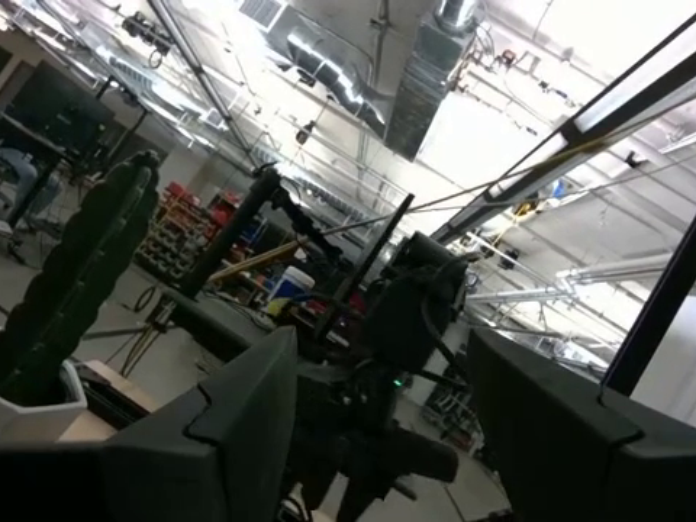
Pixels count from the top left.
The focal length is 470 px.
depth of pixel (58, 370):
42.1 cm
which farther pixel (305, 36) or pixel (457, 187):
pixel (457, 187)
pixel (457, 187)–pixel (77, 326) distance:
412.2 cm
nearer the camera, pixel (77, 326) or pixel (461, 42):
pixel (77, 326)
depth reading for pixel (543, 374):
8.0 cm
range pixel (58, 370) to pixel (543, 374):
45.7 cm
straight-line distance pixel (305, 36) to pixel (461, 42):
141.9 cm
